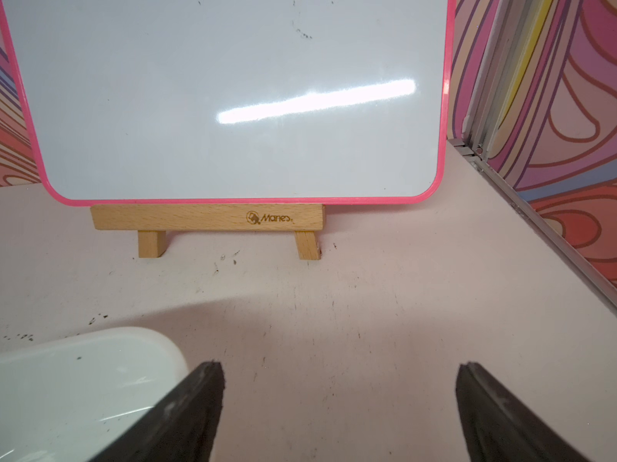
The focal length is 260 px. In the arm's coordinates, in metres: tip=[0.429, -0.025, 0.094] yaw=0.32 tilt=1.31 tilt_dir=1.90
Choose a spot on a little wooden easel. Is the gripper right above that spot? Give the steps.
Little wooden easel: pixel (150, 218)
Spot straight below the gripper: (349, 441)
Gap right in the image ≈ -0.161 m
Gap up in the image ≈ 0.124 m
Image right, in the arm's axes = (cos(yaw), sin(yaw)) = (cos(0.32), sin(0.32)) = (0.949, 0.315)
Image up, in the arm's axes = (-sin(yaw), cos(yaw)) = (-0.315, 0.949)
Move = gap right · image right + gap up · image up = -0.161 · (0.949, 0.315) + 0.124 · (-0.315, 0.949) = (-0.192, 0.067) m
Target = tip + move = (0.429, -0.025) + (-0.192, 0.067) = (0.237, 0.042) m
Distance to move = √((-0.192)² + 0.067²) = 0.203 m
Lined up (within 0.02 m)? 0.203 ≥ 0.02, so no
